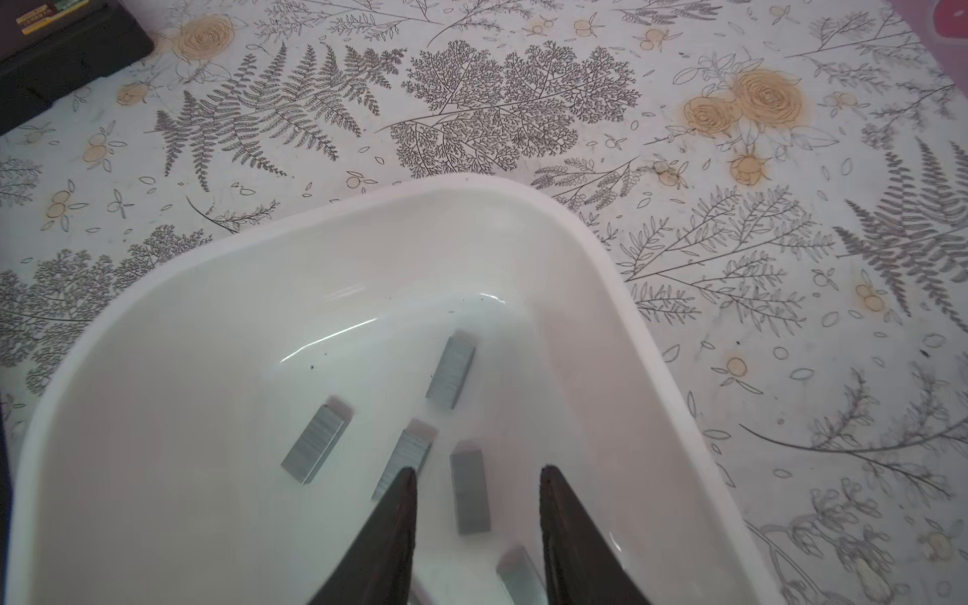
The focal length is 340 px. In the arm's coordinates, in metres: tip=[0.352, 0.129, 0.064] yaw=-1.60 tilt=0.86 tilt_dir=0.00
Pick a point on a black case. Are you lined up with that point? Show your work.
Black case: at (96, 41)
Going straight down, the gripper lands at: (478, 473)
Gap right in the picture: about -0.231 m
Gap up in the picture: about 0.222 m
Picture right, in the arm's axes = (cos(yaw), sin(yaw)) = (cos(-1.60), sin(-1.60)) = (-0.029, -1.000)
Picture up, in the arm's axes = (-sin(yaw), cos(yaw)) = (1.000, -0.029)
Move = gap right * picture right + gap up * picture up = -0.231 * (-0.029, -1.000) + 0.222 * (1.000, -0.029) = (0.229, 0.225) m
Target = tip + move = (0.352, 0.129) + (0.229, 0.225) = (0.581, 0.354) m
Distance to move = sqrt(0.229^2 + 0.225^2) = 0.321 m
Lined up (within 0.02 m)? 0.321 >= 0.02, so no
